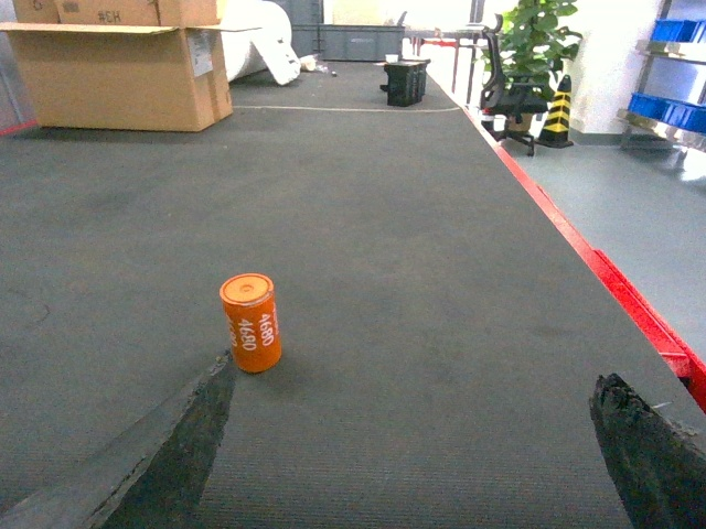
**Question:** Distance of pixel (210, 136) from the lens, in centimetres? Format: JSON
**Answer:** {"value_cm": 114.9}

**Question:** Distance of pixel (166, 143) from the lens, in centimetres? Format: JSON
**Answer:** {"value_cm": 107.8}

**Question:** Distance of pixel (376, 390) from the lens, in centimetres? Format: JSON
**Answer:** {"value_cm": 39.1}

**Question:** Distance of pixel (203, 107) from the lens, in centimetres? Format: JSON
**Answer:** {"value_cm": 118.4}

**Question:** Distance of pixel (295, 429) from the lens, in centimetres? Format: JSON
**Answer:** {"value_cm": 35.7}

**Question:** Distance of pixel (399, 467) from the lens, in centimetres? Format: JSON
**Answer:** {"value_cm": 33.3}

